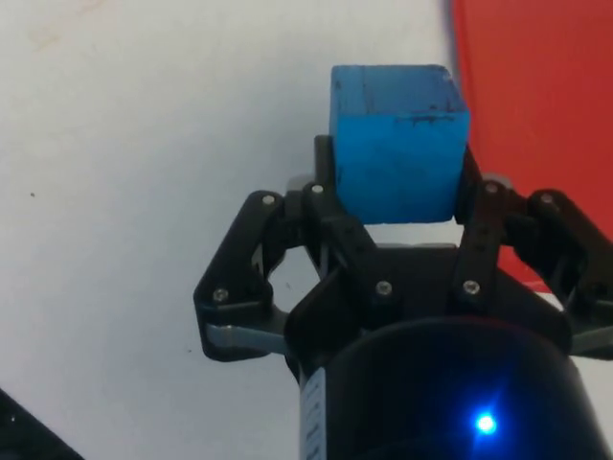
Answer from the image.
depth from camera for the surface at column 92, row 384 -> about 21 inches
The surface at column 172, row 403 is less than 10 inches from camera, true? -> no
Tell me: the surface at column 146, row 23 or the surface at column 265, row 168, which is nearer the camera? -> the surface at column 146, row 23
